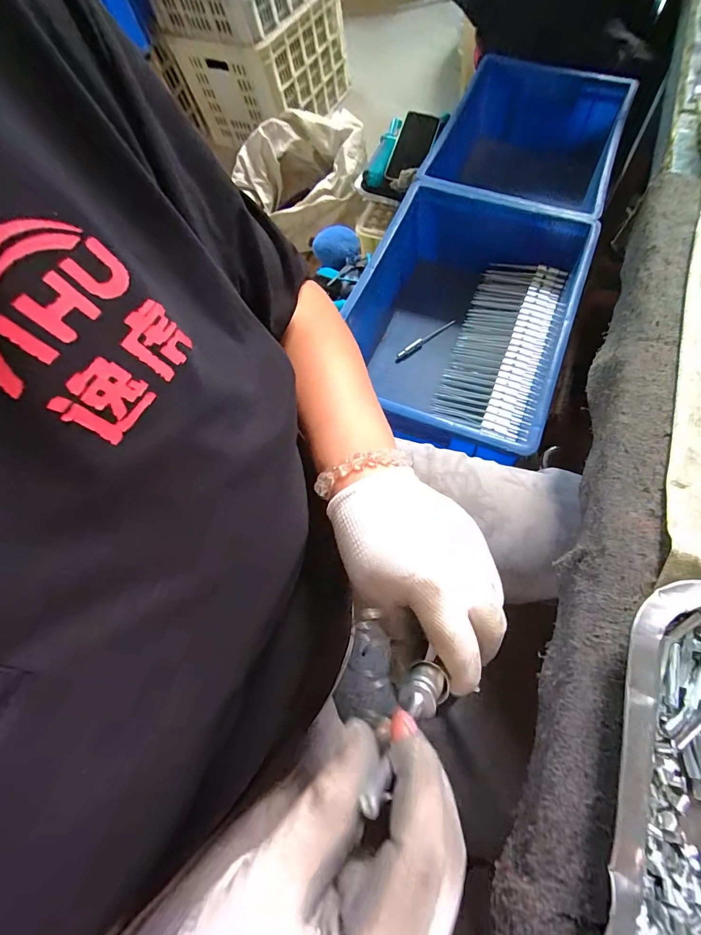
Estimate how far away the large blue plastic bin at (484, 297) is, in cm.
57.3
